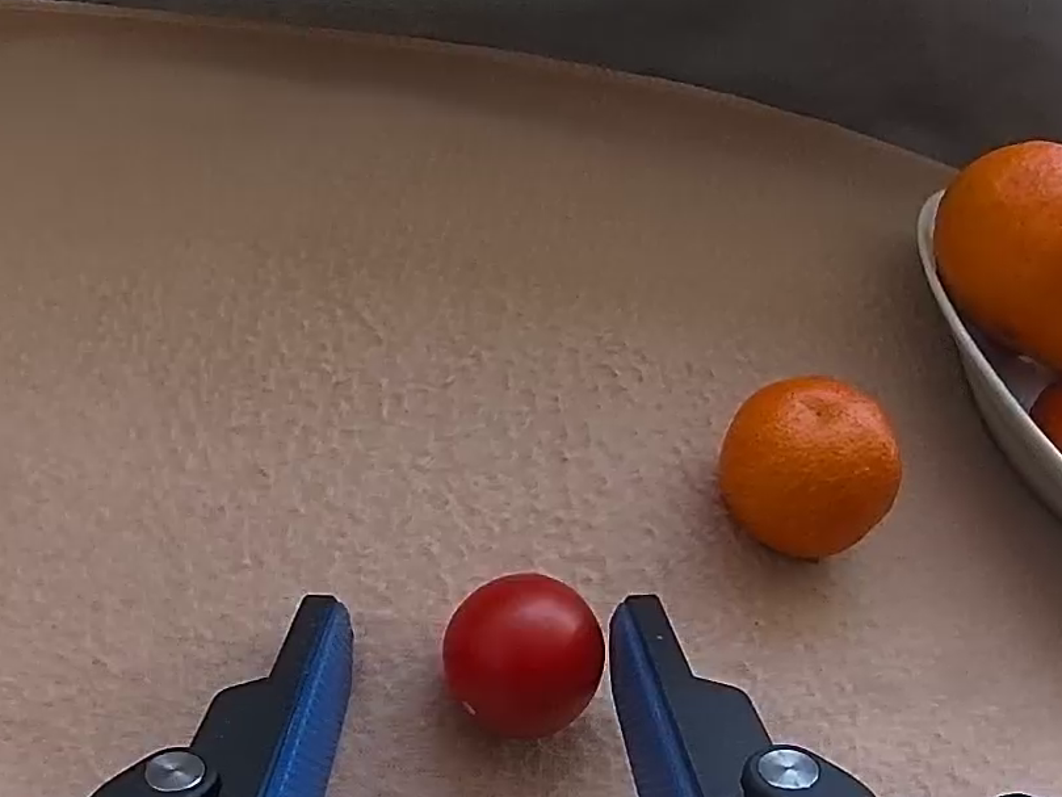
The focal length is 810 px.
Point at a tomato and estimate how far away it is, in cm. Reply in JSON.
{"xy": [523, 654], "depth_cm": 11.1}
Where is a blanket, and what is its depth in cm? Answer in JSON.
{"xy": [40, 389], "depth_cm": 13.6}
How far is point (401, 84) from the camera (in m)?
0.229
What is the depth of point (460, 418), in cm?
15.9
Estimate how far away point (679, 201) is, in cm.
23.2
